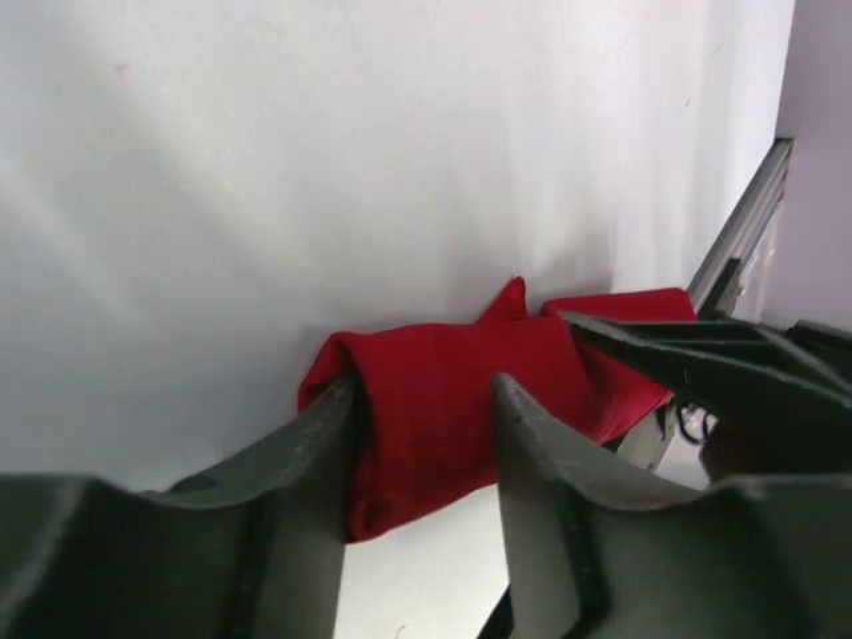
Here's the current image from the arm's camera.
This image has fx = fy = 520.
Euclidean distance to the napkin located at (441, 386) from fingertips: 9mm.
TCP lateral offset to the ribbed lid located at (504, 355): No ribbed lid in view.
